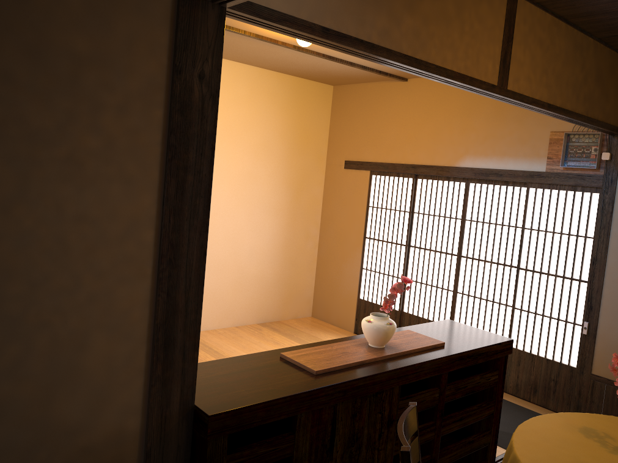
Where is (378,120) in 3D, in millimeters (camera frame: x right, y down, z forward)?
(821, -1319, 6404)

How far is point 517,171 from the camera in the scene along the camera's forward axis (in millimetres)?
5079

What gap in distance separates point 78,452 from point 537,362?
4269 millimetres

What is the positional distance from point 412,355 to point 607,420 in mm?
1143

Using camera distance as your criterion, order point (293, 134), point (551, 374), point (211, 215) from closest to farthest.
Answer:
1. point (551, 374)
2. point (211, 215)
3. point (293, 134)

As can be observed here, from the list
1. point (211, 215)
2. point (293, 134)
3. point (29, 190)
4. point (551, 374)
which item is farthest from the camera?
point (293, 134)

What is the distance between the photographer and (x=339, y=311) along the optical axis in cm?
689

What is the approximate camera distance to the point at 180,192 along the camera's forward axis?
190 centimetres

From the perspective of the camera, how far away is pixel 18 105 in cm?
155

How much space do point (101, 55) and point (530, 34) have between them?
8.71ft

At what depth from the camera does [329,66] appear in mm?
5776

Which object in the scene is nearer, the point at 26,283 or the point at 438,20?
the point at 26,283

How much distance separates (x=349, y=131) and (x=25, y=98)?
5.45 m

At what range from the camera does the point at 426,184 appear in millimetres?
5928

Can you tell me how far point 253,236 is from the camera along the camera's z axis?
6.49m

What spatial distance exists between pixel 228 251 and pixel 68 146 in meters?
4.67

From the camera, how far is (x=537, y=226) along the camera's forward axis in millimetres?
6809

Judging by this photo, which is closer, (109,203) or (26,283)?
(26,283)

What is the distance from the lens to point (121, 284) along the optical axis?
71.8 inches

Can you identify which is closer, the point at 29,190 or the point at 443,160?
the point at 29,190

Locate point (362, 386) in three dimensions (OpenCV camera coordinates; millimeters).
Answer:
(246, 715, 2526)

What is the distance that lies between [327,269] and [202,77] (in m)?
5.31

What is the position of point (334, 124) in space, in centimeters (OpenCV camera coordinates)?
(33, -139, 697)
